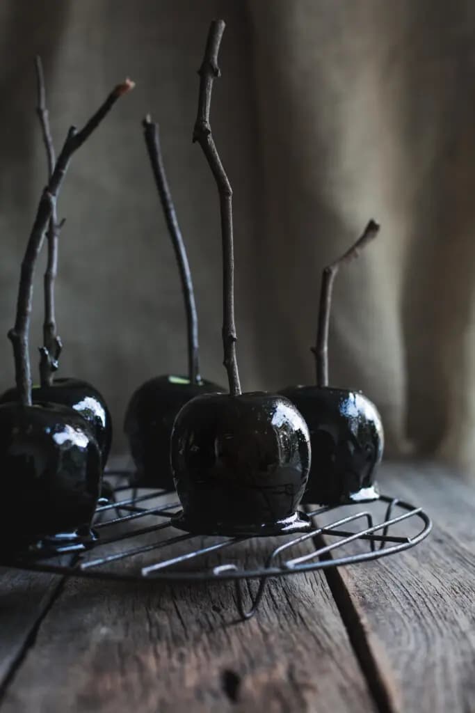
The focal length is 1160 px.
depth from camera for the wooden twig stick @ column 224, row 197
[millimetres] No need to be exact. Answer in a sentence.
Answer: The wooden twig stick @ column 224, row 197 is at a depth of 626 millimetres.
How far into the scene is the black candy apple @ column 235, row 426, counting from the camera? [millimetres] No need to be exact. Answer in a sentence.
Answer: The range from the camera to the black candy apple @ column 235, row 426 is 607 millimetres.
Say the depth of the spot at pixel column 240, row 505. [millimetres] No need to be exact. Answer in a sentence.
Answer: The camera depth at the spot at pixel column 240, row 505 is 607 millimetres.
Give an estimate of the distance between the spot at pixel column 207, row 451 and the wooden twig stick @ column 224, row 197. [millimetres] No need to be exact. Answer in a sentence.
Answer: The 3D distance between the spot at pixel column 207, row 451 and the wooden twig stick @ column 224, row 197 comes to 137 millimetres.
Estimate how far from the lens the spot at pixel column 2, row 430 is. [millimetres] No need to be exact. Answer in a sentence.
Answer: The distance between the lens and the spot at pixel column 2, row 430 is 588 millimetres.
depth from camera for the spot at pixel column 464, row 608
[millimetres] No need to be exact. Answer in a sentence.
Answer: The z-distance from the camera to the spot at pixel column 464, row 608 is 613 millimetres.
